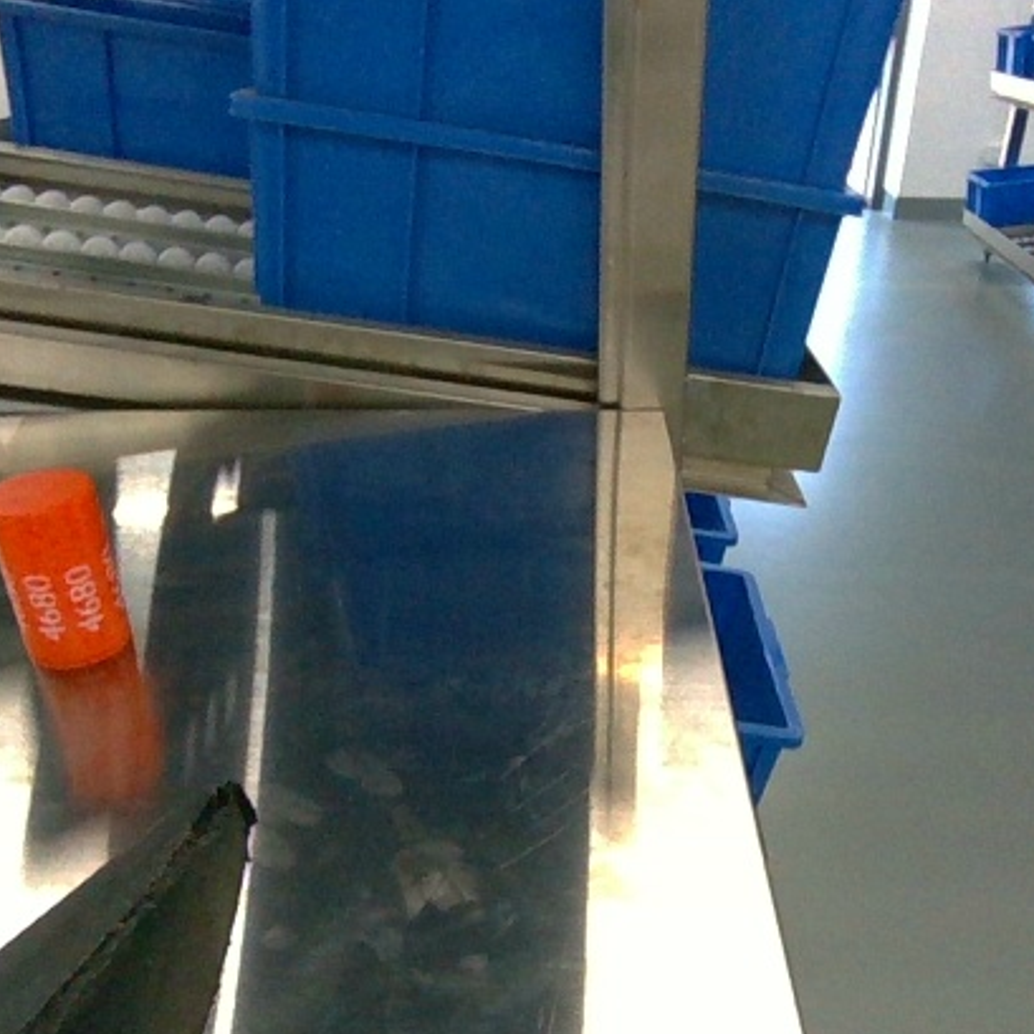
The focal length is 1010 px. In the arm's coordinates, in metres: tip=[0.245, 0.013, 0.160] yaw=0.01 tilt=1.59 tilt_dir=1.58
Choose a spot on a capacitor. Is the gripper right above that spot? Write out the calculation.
Capacitor: pixel (56, 570)
Spot straight below the gripper: below the picture
Offset right in the picture ~ -0.235 m
Offset up in the picture ~ 0.307 m
Picture right, in the arm's axes = (cos(yaw), sin(yaw)) = (cos(0.01), sin(0.01)) = (1.000, 0.010)
Picture up, in the arm's axes = (-sin(yaw), cos(yaw)) = (-0.010, 1.000)
Move = offset right * picture right + offset up * picture up = -0.235 * (1.000, 0.010) + 0.307 * (-0.010, 1.000) = (-0.238, 0.305) m
Goal = tip + move = (0.245, 0.013) + (-0.238, 0.305) = (0.007, 0.318) m
Length of the move = sqrt((-0.238)**2 + 0.305**2) = 0.387 m
Lined up (within 0.02 m)? 0.387 >= 0.02, so no
